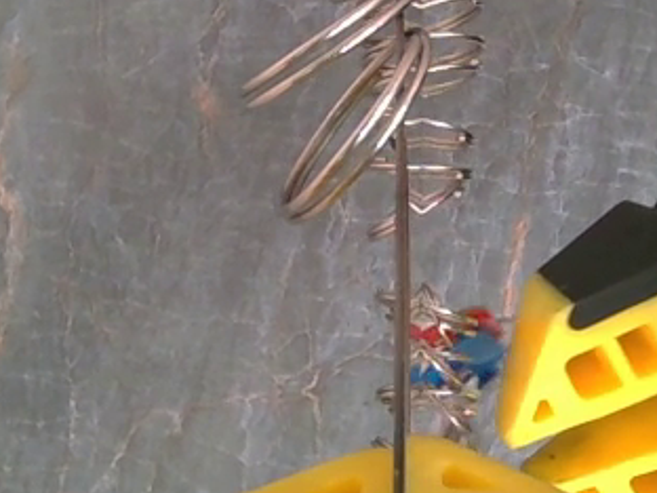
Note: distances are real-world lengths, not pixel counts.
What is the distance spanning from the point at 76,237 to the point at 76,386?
2.93 inches

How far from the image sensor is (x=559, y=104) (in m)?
0.399

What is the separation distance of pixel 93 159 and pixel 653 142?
280 mm

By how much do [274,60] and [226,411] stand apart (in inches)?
6.94

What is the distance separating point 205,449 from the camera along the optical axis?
42.4 cm

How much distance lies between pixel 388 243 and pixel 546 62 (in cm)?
11.9

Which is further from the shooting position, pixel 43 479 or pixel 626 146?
pixel 43 479

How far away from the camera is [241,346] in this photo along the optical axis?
1.377ft

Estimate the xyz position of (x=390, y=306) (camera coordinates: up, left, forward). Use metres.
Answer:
(-0.029, -0.031, 0.411)

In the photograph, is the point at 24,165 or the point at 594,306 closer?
the point at 594,306

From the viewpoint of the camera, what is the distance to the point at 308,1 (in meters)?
0.410

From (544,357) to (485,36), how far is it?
259mm

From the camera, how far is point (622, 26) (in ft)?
1.292

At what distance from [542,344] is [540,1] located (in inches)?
10.59

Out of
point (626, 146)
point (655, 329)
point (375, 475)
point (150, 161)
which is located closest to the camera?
point (375, 475)

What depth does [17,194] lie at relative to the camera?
429mm

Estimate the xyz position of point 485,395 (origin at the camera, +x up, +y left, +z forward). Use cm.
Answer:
(-7.1, -7.6, 40.5)

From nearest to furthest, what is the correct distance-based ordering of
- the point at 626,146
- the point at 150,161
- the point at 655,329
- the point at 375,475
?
1. the point at 375,475
2. the point at 655,329
3. the point at 626,146
4. the point at 150,161

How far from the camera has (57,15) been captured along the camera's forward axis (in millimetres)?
424

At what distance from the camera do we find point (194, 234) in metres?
0.420

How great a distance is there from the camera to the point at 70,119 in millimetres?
425

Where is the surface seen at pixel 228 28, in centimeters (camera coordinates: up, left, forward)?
(11.0, 5.0, 41.5)

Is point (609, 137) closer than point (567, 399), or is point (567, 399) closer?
point (567, 399)
